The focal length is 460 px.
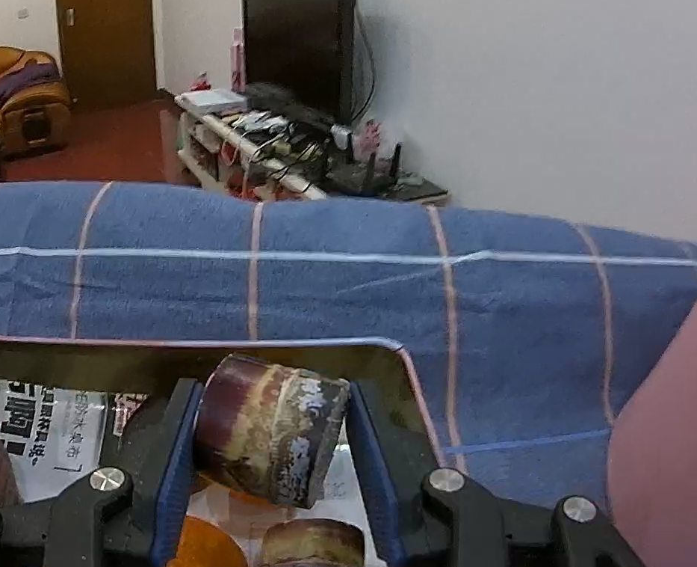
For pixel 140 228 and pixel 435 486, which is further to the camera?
pixel 140 228

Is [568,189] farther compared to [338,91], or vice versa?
[338,91]

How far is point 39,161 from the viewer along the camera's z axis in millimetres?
2488

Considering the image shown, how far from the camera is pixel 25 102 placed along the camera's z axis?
7.655 feet

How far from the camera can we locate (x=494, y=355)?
206mm

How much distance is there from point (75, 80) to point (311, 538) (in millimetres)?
4451

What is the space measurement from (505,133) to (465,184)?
209mm

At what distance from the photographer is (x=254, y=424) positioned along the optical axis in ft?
0.31

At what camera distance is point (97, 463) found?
6.14 inches

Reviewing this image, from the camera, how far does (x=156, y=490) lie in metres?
0.07

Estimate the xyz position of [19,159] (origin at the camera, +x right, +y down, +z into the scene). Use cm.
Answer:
(-224.9, -87.1, 250.6)

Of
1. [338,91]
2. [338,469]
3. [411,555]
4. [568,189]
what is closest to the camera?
[411,555]

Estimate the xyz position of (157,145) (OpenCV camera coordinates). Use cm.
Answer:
(-128.4, -95.0, 284.2)

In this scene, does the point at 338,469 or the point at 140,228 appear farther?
the point at 140,228

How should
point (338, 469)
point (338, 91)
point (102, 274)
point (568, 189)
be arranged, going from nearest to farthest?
1. point (338, 469)
2. point (102, 274)
3. point (568, 189)
4. point (338, 91)

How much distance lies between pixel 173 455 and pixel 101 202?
18.5 centimetres

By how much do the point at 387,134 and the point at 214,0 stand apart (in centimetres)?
188.4

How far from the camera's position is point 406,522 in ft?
0.23

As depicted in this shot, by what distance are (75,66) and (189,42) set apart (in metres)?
1.26

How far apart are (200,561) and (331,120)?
1480 millimetres

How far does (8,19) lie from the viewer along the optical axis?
2629 mm

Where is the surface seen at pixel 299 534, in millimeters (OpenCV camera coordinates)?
(-12, 73, 119)

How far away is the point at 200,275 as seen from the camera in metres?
0.20
